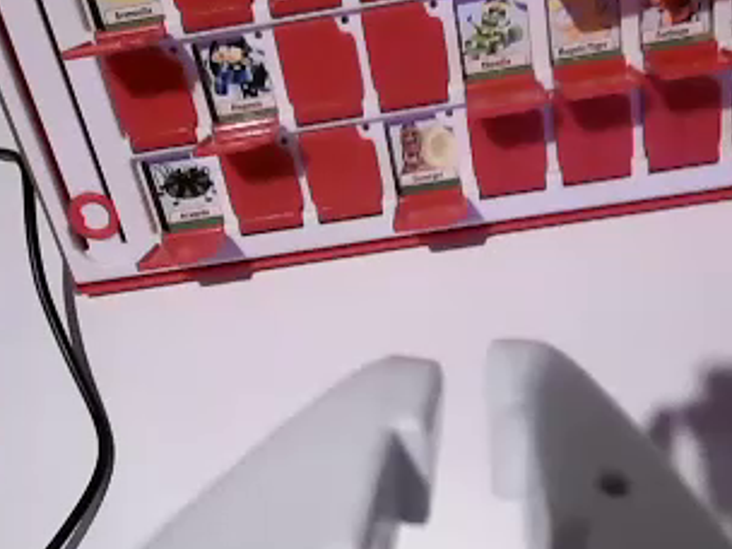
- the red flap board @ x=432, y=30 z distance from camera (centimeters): 29
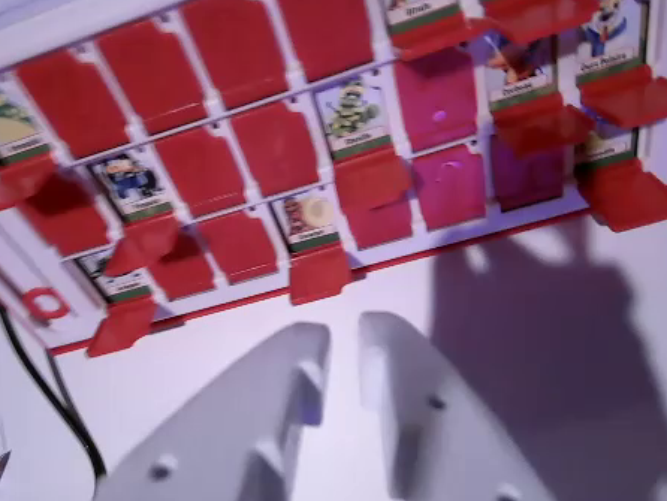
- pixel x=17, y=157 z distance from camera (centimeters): 19
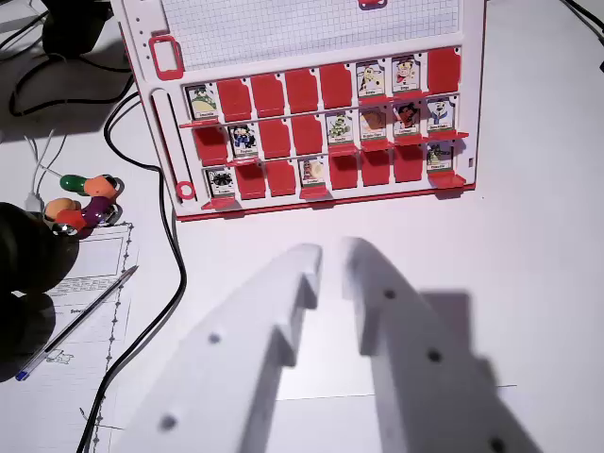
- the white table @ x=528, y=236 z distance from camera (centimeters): 31
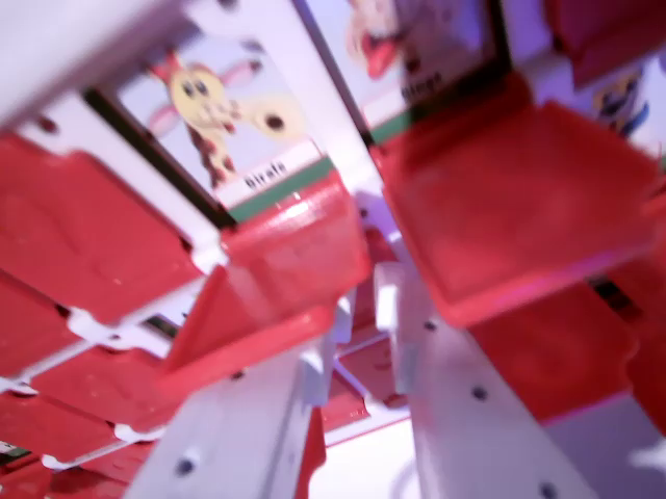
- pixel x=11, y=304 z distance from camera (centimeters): 7
